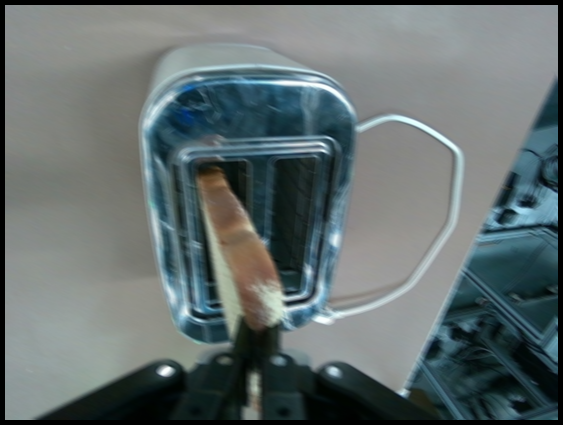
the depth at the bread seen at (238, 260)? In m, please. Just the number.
0.148
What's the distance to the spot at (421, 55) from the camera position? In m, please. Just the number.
0.415
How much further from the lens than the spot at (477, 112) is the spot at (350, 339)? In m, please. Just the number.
0.209
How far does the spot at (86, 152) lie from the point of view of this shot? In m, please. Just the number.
0.365
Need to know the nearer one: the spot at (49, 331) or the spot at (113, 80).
spot at (113, 80)
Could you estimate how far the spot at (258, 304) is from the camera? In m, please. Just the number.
0.140
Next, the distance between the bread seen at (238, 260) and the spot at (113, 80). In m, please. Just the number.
0.289
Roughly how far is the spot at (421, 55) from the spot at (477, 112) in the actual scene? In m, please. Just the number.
0.140
